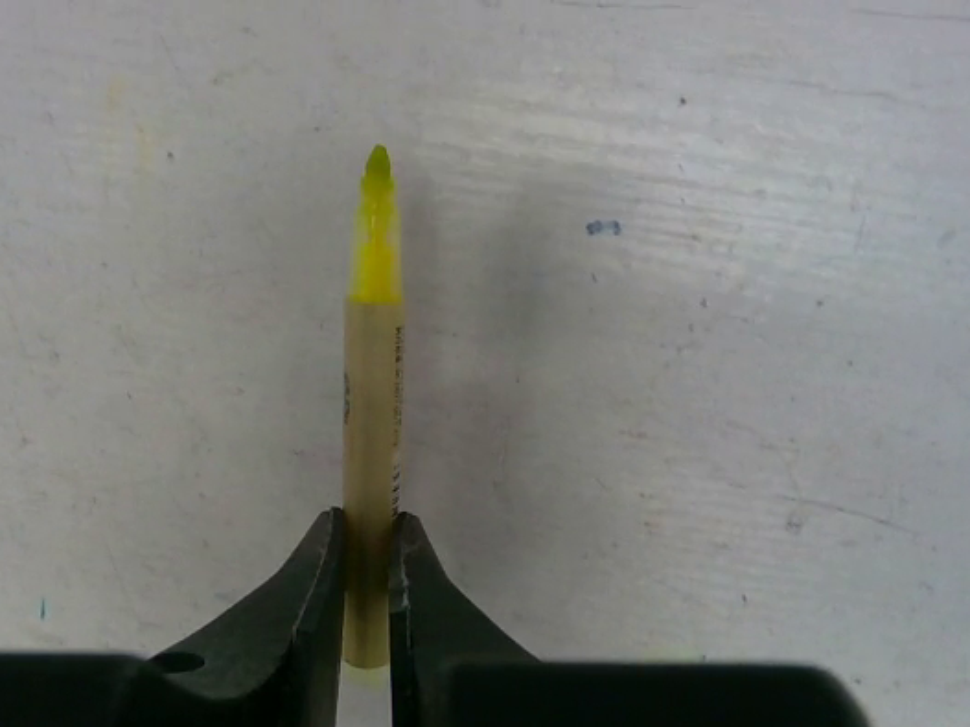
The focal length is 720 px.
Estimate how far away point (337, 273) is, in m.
0.16
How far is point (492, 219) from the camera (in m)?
0.15
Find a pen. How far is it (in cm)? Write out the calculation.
Pixel: (374, 311)
Edge pixels: (345, 406), (401, 407)
Size in the image = √((401 - 345)² + (407 - 406)²) = 56 px
True size ≈ 1.0 cm
Depth = focal length × true size / size in the image = 720 × 1.0 / 56 = 12.9 cm
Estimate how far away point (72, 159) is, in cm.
16.6
